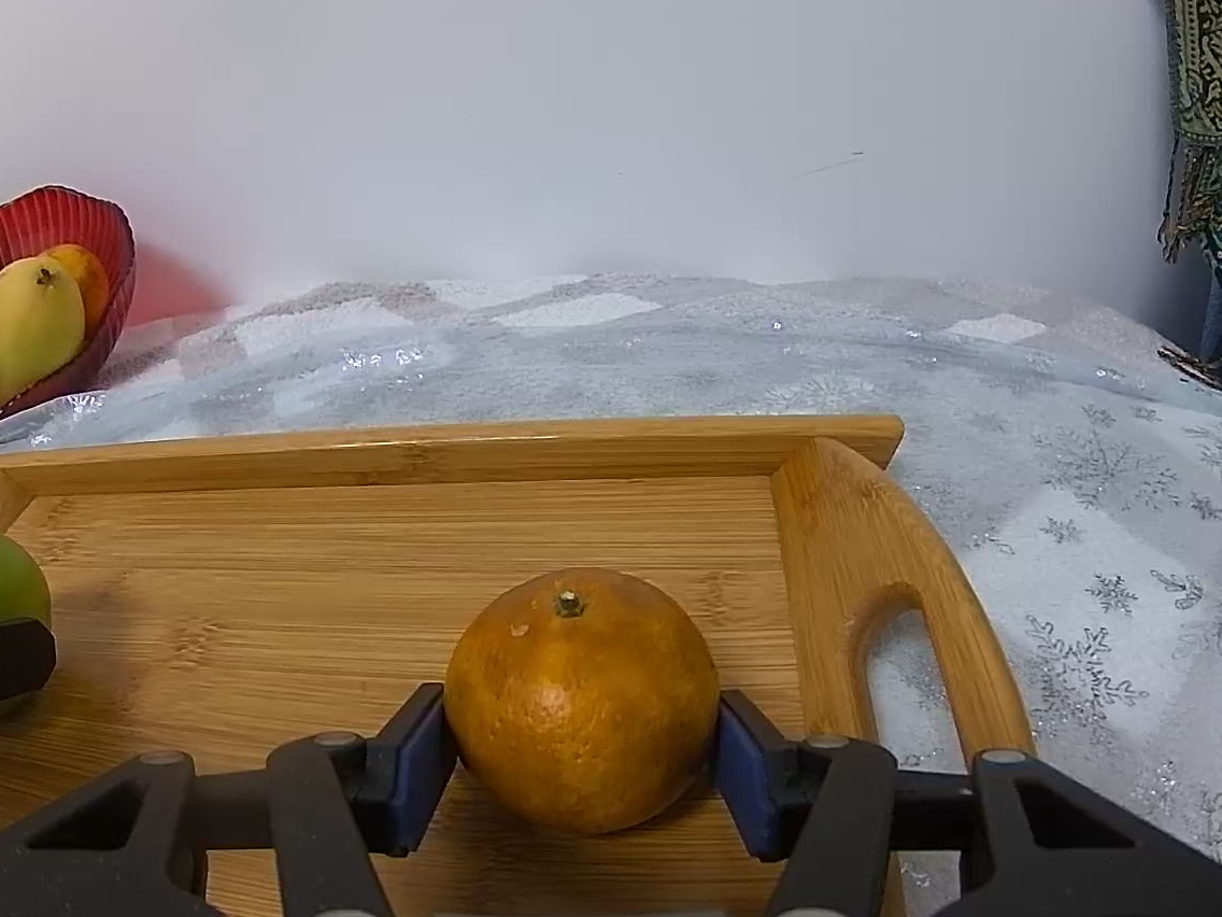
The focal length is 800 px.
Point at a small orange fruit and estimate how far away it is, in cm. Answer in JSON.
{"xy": [582, 688], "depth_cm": 12.0}
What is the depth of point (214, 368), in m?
0.409
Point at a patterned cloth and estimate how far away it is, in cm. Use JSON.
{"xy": [1216, 649], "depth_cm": 18.5}
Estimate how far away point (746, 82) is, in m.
0.455
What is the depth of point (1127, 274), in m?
0.487
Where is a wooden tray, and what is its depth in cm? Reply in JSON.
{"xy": [247, 595], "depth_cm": 23.1}
